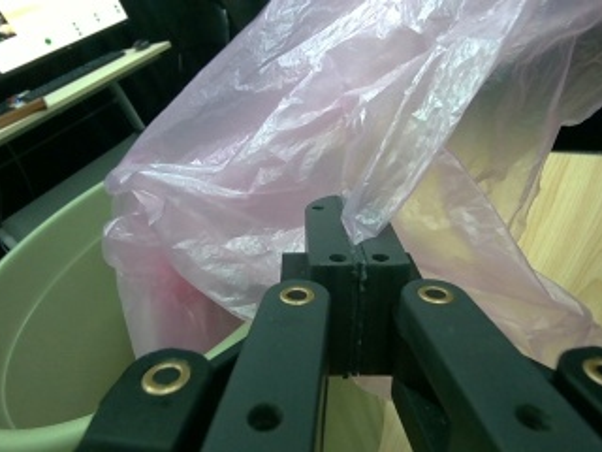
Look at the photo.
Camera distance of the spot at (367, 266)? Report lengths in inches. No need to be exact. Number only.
3
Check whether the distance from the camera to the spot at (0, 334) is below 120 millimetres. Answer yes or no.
no
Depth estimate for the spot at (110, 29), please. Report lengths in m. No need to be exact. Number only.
1.82
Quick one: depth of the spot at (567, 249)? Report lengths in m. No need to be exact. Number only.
0.35
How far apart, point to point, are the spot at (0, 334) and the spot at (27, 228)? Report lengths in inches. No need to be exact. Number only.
71
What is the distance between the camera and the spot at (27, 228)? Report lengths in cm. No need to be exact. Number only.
172
